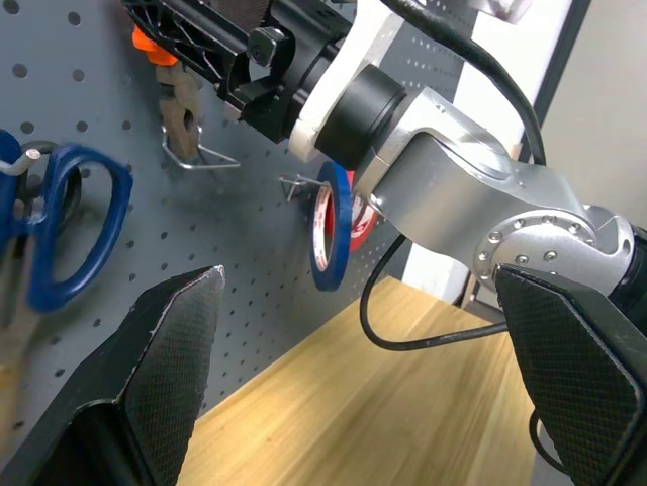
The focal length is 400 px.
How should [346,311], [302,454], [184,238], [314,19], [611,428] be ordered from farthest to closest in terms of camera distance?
[346,311]
[302,454]
[184,238]
[314,19]
[611,428]

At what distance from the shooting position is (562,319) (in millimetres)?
76

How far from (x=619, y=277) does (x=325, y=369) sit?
1.134 ft

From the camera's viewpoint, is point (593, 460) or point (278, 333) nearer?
point (593, 460)

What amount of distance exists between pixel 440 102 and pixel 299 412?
0.339 meters

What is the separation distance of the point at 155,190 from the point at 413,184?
16.1cm

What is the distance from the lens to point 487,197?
160 millimetres

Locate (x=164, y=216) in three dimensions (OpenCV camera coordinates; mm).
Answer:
(-103, -20, 259)

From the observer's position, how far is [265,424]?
1.261ft

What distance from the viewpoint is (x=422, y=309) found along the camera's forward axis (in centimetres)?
62.9

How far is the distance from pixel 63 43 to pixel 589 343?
8.97 inches

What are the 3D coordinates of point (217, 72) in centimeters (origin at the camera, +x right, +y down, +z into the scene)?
(-4.4, -7.3, 16.5)

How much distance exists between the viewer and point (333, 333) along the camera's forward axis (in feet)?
1.731

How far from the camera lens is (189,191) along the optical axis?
26.7 cm

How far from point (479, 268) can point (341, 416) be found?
0.291 m

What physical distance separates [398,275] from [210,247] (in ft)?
1.608

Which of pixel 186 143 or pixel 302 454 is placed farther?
pixel 302 454

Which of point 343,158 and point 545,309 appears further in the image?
point 343,158

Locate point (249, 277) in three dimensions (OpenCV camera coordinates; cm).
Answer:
(-6.6, 2.8, 36.2)

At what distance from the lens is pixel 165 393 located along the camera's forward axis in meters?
0.069

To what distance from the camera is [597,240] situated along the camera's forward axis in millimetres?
176

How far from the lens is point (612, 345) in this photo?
0.064m

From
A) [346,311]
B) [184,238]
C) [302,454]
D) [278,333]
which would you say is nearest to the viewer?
[184,238]
